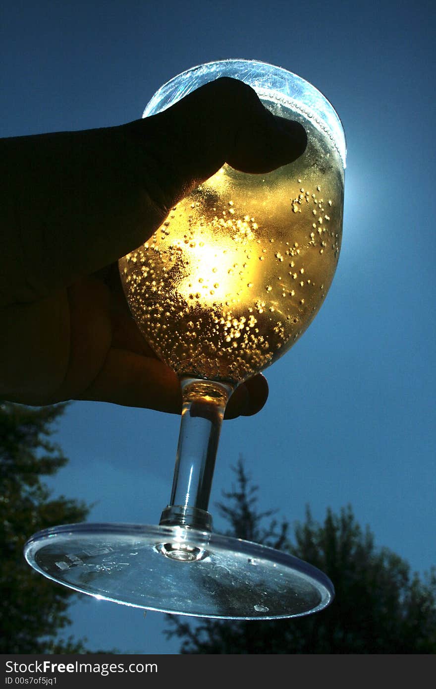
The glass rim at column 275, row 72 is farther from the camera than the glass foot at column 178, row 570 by 1.4 inches.
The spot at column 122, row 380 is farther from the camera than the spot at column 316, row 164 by 3.2 inches.
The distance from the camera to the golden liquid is 9.0 inches.
